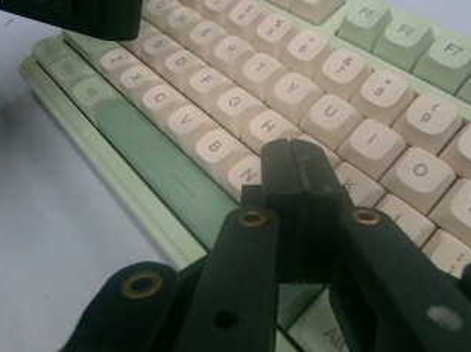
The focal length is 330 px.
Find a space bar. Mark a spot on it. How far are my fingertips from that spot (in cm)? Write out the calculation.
Where the fingertips would meet: pixel (291, 189), depth ≈ 11.2 cm
Space bar: pixel (199, 204), depth ≈ 11.5 cm
Ahead = object depth − fingertip depth = 11.5 − 11.2 = 0.3 cm
Right of the fingertips ≈ -3.2 cm
Down from the fingertips ≈ 0.5 cm
Straight-line distance = √(ahead² + right² + down²) = √(0.3² + (-3.2)² + 0.5²) = 3.3 cm
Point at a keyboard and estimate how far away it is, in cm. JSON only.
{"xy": [447, 128], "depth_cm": 10.9}
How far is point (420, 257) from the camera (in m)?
0.060
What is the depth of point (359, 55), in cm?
13.7
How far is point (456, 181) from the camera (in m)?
0.104
